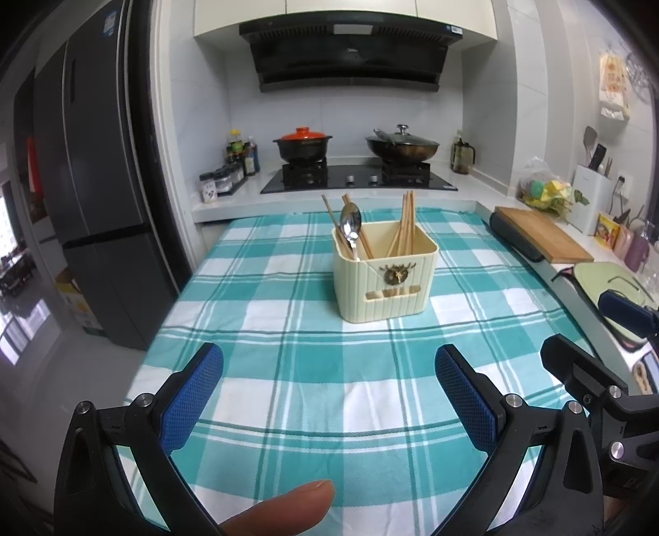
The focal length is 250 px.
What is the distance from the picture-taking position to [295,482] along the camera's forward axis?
0.209 meters

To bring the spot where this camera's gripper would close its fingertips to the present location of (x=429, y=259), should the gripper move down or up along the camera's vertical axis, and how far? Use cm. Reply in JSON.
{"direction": "up", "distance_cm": 5.5}

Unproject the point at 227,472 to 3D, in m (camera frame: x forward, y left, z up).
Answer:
(0.212, 0.116, -0.234)

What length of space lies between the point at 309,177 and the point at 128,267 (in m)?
0.866

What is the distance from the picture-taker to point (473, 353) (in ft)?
1.112

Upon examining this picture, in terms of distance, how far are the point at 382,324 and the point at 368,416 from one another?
0.548 ft

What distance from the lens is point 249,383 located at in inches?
12.76

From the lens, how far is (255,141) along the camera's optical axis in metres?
1.170

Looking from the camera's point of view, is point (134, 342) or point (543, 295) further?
point (134, 342)

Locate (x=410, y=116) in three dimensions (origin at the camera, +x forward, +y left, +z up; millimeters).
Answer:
(1089, -428, 806)

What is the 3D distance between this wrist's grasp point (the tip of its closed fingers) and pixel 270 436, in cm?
22.0

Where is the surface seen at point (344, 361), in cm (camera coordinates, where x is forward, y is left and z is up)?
(35.4, -2.6, -12.9)

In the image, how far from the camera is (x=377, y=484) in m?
0.203

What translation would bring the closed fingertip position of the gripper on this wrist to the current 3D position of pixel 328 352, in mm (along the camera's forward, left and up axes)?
(238, -1, -85)

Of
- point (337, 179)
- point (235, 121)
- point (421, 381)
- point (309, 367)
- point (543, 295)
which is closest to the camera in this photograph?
point (421, 381)

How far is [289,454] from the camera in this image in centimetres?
23.9

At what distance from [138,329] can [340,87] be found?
64.09 inches

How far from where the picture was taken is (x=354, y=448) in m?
0.244

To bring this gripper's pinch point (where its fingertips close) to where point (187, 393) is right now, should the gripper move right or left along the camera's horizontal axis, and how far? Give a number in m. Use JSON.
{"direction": "left", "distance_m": 0.051}

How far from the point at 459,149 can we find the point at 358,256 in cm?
106.0

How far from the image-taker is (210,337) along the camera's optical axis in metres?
0.397

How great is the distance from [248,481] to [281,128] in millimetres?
1356

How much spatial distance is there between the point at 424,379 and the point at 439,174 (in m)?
1.046

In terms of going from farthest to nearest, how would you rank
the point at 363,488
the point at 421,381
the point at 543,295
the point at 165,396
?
the point at 543,295 → the point at 421,381 → the point at 363,488 → the point at 165,396

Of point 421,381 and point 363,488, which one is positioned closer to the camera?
point 363,488

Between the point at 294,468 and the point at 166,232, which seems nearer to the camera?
the point at 294,468

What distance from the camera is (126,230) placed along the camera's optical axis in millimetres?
760
